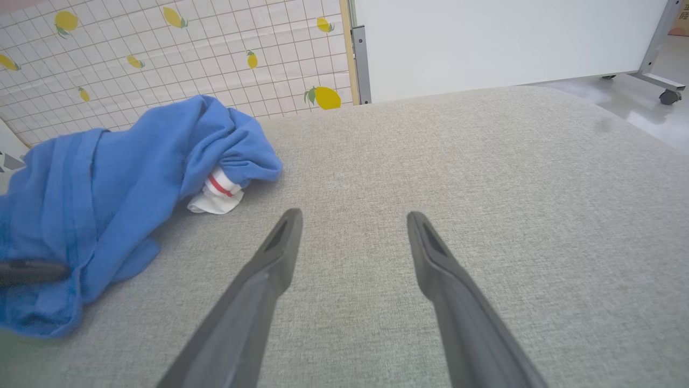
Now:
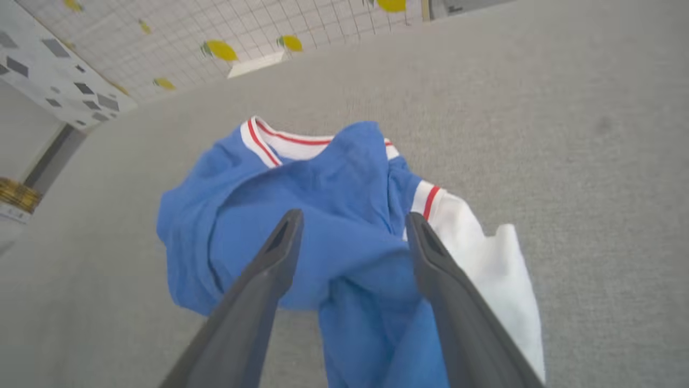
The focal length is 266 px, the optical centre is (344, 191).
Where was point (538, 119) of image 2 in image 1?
[441, 163]
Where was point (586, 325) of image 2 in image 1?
[510, 332]
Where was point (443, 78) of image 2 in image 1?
[364, 136]
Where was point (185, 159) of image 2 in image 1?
hidden
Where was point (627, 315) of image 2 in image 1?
[545, 319]
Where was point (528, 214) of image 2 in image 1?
[441, 234]
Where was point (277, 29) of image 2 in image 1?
hidden
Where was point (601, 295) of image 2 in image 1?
[517, 302]
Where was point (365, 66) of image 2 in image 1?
[298, 128]
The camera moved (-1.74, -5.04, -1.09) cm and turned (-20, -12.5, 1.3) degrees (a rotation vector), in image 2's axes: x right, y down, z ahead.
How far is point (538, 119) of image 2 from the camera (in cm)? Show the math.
Match in image 1: (441, 163)
Lens distortion: small
Corrected for the turn = (441, 163) rotated by (20, 12.5, -1.3) degrees = (529, 47)
Shift in y = 47 - 119 = -72 px
Pixels from centre = 47 - 191 = -144 px
Depth = (focal length * move down - pixels from centre * move ahead) / shift = (266 * (-5.04) - (-144) * (-1.09)) / (-72) = (-1340.64 - 156.96) / (-72) = -1497.6 / (-72) = 20.8 cm
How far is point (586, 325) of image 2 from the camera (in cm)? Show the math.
Match in image 1: (510, 332)
Lens distortion: too large to triangulate
Depth by eye: about 14.2 cm
